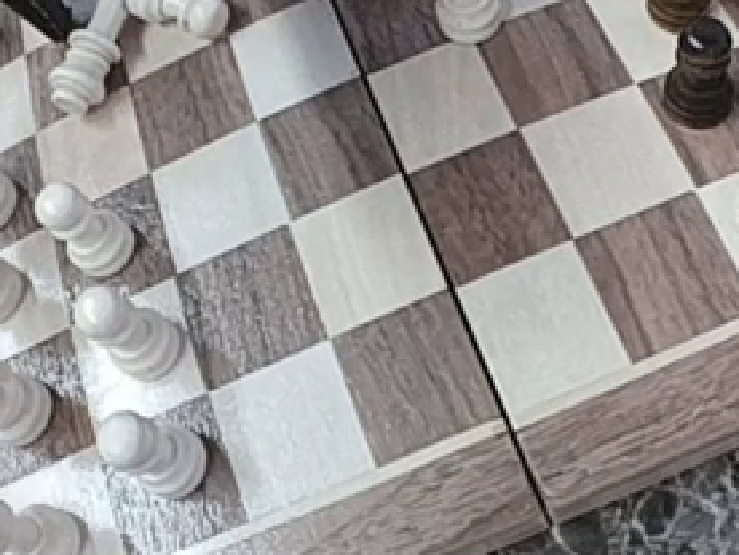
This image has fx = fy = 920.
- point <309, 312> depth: 0.202 m
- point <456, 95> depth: 0.215 m
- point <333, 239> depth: 0.208 m
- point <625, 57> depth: 0.208 m
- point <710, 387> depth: 0.175 m
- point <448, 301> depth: 0.195 m
